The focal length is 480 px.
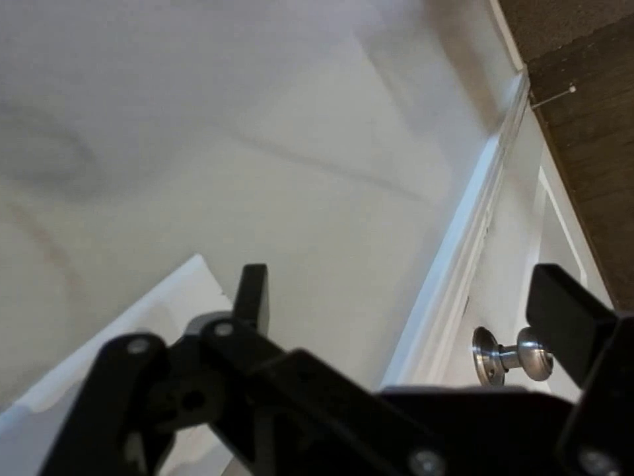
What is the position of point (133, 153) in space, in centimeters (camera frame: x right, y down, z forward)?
(-8.4, -3.9, 21.9)

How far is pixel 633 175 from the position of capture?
4.171 ft

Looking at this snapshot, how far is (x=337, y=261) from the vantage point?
12.88 inches

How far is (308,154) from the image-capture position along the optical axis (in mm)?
336

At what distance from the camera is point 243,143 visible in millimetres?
284

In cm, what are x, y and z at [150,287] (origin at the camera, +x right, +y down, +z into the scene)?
(-7.1, 2.1, 20.6)

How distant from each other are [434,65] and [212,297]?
20.84 inches

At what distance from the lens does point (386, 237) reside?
39.4 centimetres

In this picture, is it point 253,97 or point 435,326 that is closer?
point 253,97

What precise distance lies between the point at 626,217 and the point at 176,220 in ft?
4.687

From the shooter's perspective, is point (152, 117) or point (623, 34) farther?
point (623, 34)

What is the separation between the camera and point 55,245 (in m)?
0.179

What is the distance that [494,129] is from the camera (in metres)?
0.793

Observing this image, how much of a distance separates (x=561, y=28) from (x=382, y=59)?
914 millimetres

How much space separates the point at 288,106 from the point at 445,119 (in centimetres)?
33.4

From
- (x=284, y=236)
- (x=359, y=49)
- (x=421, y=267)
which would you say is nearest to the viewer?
(x=284, y=236)

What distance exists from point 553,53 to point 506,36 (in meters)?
0.130

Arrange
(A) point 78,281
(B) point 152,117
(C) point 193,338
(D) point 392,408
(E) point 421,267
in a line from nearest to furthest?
(D) point 392,408 → (C) point 193,338 → (A) point 78,281 → (B) point 152,117 → (E) point 421,267

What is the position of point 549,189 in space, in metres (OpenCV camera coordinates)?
(0.537, -0.112, 1.126)

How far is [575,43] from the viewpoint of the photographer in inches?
46.45

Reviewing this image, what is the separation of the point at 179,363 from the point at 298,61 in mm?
298

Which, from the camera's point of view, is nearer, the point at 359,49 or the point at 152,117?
the point at 152,117

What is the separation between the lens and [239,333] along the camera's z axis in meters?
0.113
